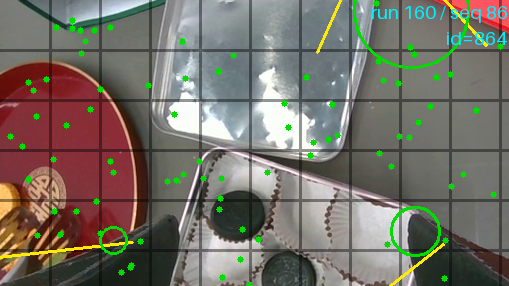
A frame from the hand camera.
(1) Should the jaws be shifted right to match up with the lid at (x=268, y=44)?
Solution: nope
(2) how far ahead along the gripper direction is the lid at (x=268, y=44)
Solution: In the pointing direction, the distance still to close between the jaws and the lid at (x=268, y=44) is 22.4 centimeters.
